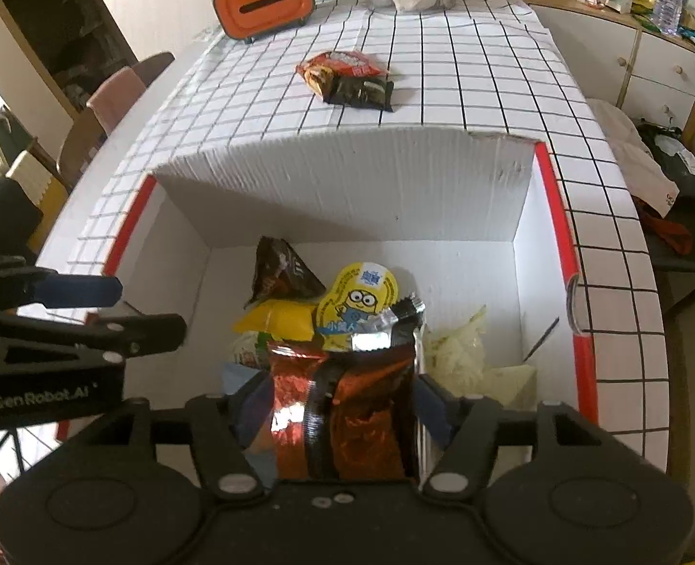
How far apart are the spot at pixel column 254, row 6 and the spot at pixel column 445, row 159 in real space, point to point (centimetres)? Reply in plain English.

The real-world distance between the spot at pixel column 254, row 6 and the spot at pixel column 445, row 159 is approximately 59.8 centimetres.

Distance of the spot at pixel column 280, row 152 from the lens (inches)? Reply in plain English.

Looking through the camera, the spot at pixel column 280, row 152 is about 8.9 inches away.

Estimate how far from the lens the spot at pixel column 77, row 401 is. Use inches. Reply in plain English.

The spot at pixel column 77, row 401 is at a depth of 2.9 inches.

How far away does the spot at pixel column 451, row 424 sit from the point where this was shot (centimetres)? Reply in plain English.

In camera coordinates, the spot at pixel column 451, row 424 has a depth of 8.7 centimetres.

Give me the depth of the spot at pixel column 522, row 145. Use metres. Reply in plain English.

Measured from the camera, the spot at pixel column 522, row 145 is 0.183 metres away.

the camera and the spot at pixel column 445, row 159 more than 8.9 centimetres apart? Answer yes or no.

Yes

